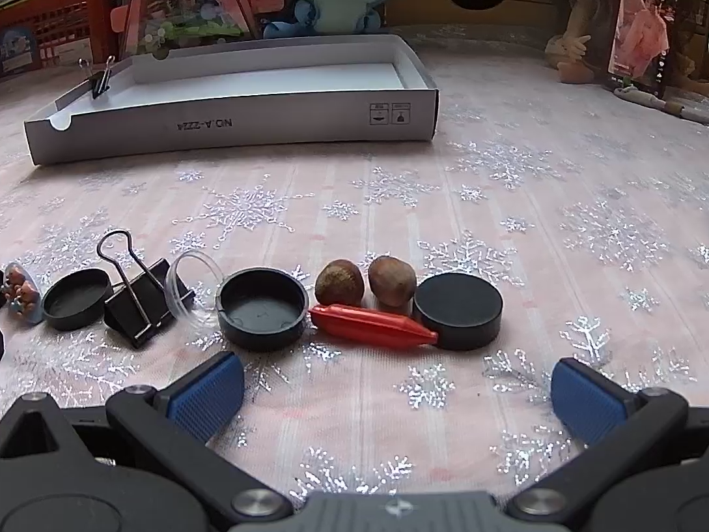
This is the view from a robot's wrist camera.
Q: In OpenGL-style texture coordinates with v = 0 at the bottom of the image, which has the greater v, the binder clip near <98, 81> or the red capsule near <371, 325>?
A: the binder clip
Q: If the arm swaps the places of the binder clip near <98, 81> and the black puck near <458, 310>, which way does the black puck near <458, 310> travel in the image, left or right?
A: left
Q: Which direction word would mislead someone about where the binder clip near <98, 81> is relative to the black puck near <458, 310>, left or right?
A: right
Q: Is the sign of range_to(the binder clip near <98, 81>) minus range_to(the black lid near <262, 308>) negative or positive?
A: positive
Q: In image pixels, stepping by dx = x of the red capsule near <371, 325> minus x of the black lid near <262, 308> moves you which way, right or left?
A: right
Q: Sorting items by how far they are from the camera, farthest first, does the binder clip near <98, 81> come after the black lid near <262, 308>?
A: no
